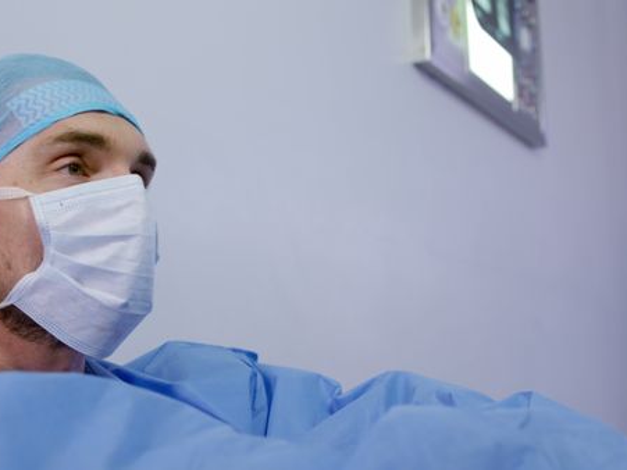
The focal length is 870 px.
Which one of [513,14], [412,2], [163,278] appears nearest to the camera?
[163,278]

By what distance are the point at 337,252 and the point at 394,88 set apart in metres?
0.37

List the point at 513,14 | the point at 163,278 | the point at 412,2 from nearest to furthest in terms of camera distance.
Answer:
1. the point at 163,278
2. the point at 412,2
3. the point at 513,14

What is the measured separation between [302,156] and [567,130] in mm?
1401

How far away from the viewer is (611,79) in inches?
118

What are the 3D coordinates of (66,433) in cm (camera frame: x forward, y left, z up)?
(52, 15, -12)

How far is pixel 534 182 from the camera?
2145 millimetres

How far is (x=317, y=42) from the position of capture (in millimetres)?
1358

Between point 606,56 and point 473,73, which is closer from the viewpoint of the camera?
point 473,73

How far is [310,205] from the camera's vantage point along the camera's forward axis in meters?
1.30

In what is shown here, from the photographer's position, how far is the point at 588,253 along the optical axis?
8.12ft

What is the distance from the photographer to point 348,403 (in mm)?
976

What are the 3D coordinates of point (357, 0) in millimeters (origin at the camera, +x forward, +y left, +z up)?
(1477, -76, 398)

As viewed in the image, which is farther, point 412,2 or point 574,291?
point 574,291

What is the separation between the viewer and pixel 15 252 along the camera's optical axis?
2.60 ft

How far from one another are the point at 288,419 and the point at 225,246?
10.9 inches

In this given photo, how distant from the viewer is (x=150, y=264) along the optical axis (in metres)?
0.86

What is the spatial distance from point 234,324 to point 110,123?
393mm

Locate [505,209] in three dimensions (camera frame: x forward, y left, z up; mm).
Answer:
(1950, -430, 58)

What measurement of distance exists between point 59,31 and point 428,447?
699 millimetres

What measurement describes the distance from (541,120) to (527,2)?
0.99 ft

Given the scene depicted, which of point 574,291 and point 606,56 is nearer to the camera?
point 574,291

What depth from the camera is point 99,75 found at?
102 cm
